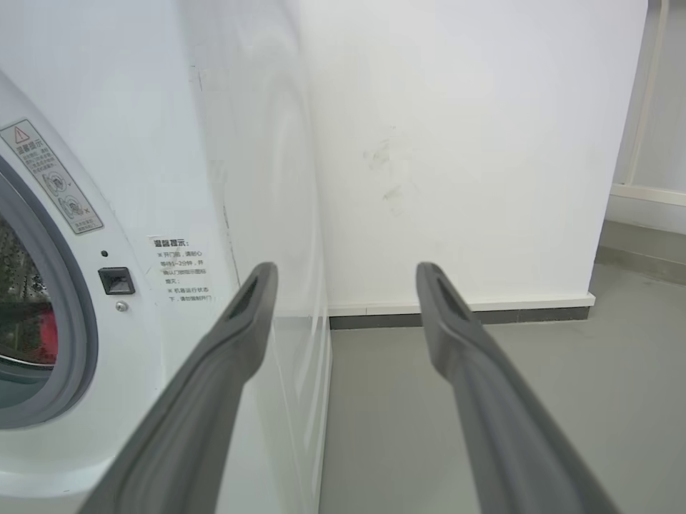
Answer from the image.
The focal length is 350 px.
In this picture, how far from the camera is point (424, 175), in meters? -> 0.814 meters
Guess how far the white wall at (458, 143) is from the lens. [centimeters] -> 78.0 centimeters
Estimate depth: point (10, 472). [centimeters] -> 37.7 centimeters
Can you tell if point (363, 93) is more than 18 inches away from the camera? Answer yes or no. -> yes
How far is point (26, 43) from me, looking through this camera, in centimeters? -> 18.1 centimeters
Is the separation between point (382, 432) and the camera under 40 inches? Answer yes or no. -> yes
